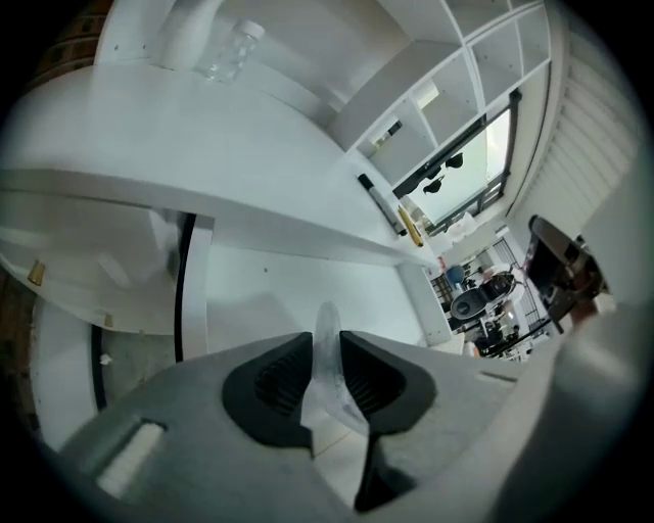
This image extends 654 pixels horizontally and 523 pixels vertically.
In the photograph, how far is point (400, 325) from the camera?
1.162 ft

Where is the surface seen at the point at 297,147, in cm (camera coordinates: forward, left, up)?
(17.9, 3.8, 14.7)

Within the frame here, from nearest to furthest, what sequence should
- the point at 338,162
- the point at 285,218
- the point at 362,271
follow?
the point at 285,218 < the point at 338,162 < the point at 362,271

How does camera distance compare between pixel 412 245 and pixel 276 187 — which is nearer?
pixel 276 187

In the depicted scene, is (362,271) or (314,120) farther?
(314,120)

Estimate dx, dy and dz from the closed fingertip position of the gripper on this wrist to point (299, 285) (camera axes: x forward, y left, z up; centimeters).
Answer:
(12.0, 4.8, 1.1)

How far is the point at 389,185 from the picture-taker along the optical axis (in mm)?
571

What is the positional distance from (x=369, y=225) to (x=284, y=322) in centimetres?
16.1

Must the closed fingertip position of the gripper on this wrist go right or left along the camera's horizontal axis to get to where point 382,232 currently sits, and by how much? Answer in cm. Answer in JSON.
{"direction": "right", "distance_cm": 6.7}

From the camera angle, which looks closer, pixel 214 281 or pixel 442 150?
pixel 214 281

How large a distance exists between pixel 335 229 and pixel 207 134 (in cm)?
13.3

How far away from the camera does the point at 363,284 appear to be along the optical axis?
1.102ft

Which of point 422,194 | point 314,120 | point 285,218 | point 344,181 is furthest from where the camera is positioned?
point 422,194

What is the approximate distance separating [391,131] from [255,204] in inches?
51.01

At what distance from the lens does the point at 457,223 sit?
2005 mm

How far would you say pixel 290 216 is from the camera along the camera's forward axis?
9.6cm

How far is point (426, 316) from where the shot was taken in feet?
1.376

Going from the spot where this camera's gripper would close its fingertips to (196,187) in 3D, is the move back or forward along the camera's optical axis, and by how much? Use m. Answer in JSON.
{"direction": "back", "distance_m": 0.049}

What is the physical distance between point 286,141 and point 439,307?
550mm

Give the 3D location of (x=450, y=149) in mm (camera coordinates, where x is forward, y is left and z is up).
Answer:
(1050, -1190, 1038)

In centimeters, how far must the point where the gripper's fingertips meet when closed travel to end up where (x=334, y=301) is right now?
15.0

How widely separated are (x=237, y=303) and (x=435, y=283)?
14.419 feet

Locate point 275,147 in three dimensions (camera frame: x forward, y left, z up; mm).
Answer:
(139, 54, 117)

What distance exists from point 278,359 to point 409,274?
511 millimetres

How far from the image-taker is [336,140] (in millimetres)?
436

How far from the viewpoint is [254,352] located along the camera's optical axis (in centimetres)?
7.3

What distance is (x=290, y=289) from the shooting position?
0.707ft
